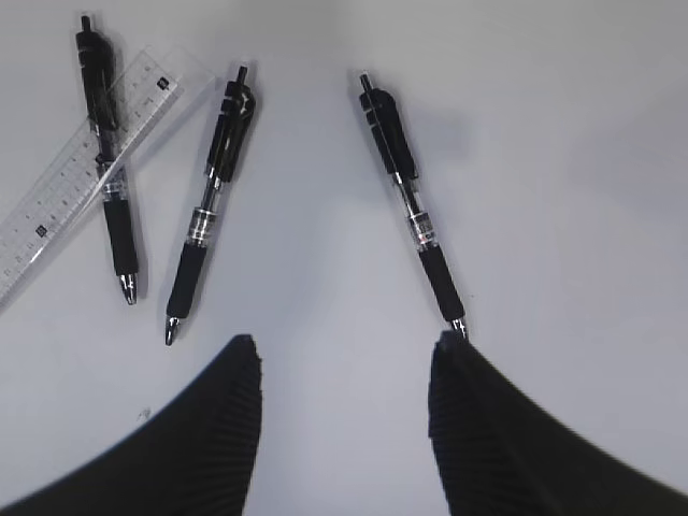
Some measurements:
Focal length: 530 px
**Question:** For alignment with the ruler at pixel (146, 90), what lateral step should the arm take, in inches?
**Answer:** 3.6 inches left or so.

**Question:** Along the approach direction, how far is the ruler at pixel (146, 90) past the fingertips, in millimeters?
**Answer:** 172 millimeters.

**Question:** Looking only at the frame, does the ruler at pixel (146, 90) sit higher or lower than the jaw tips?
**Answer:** The ruler at pixel (146, 90) is higher in the frame.

